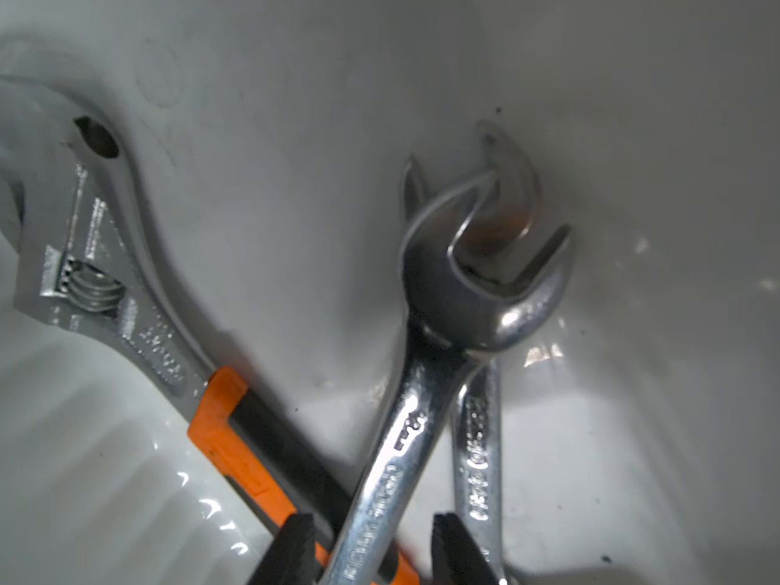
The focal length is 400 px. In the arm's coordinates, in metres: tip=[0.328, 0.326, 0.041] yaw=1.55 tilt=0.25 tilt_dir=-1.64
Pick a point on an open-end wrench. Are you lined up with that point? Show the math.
Open-end wrench: pixel (44, 162)
Going straight down, the gripper lands at: (362, 499)
Gap right in the picture ≈ -0.072 m
Gap up in the picture ≈ 0.076 m
Picture right, in the arm's axes = (cos(yaw), sin(yaw)) = (cos(1.55), sin(1.55)) = (0.021, 1.000)
Picture up, in the arm's axes = (-sin(yaw), cos(yaw)) = (-1.000, 0.021)
Move = gap right · picture right + gap up · picture up = -0.072 · (0.021, 1.000) + 0.076 · (-1.000, 0.021) = (-0.078, -0.070) m
Target = tip + move = (0.328, 0.326) + (-0.078, -0.070) = (0.250, 0.256) m
Length of the move = √((-0.078)² + (-0.070)²) = 0.105 m
Lined up (within 0.02 m)? 0.105 ≥ 0.02, so no
